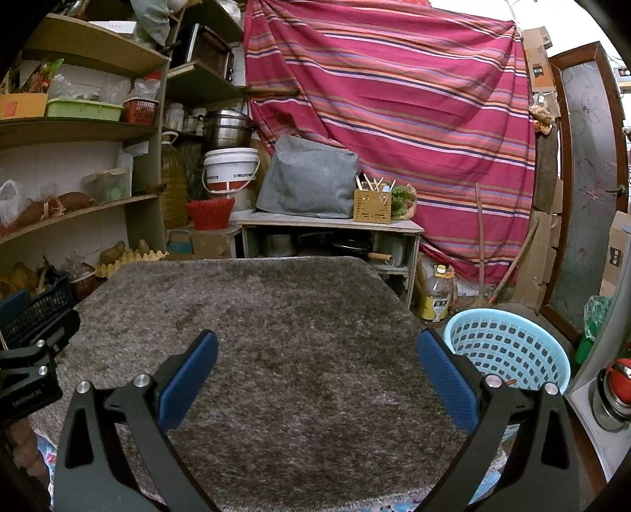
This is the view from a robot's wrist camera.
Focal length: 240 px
In the comparison between point (x=205, y=417) and point (x=300, y=76), the closer to the camera is point (x=205, y=417).
The Euclidean distance from point (x=282, y=155) to point (x=119, y=252) measures eighty-seven centimetres.
Point (x=183, y=237) and point (x=300, y=76) are one hundred six centimetres apart.
Out of point (x=161, y=102) and point (x=396, y=448), closest to the camera is point (x=396, y=448).
The z-distance from the camera to point (x=119, y=252) is eighty-one centimetres.
The distance from the camera to point (x=282, y=155) comes out to one hundred two centimetres.
The estimated depth of point (x=183, y=237) from the camera is ninety-three centimetres.
